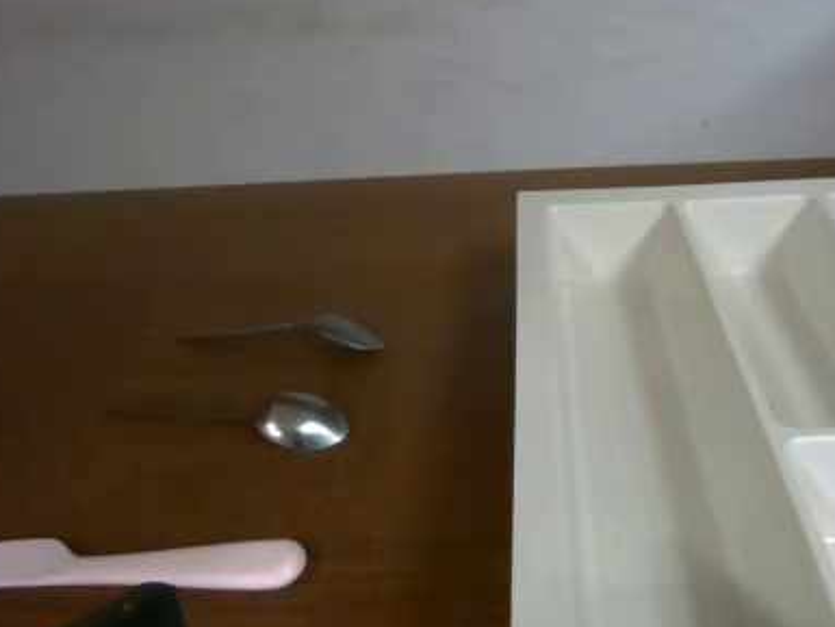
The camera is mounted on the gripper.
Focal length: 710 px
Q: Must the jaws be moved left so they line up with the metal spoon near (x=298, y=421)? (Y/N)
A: Y
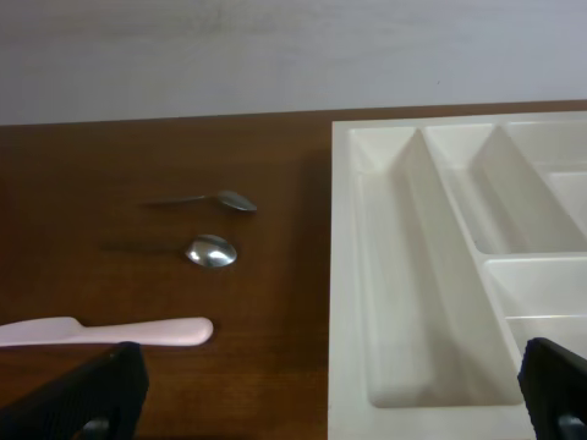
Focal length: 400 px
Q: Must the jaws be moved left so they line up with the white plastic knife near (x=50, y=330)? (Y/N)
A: Y
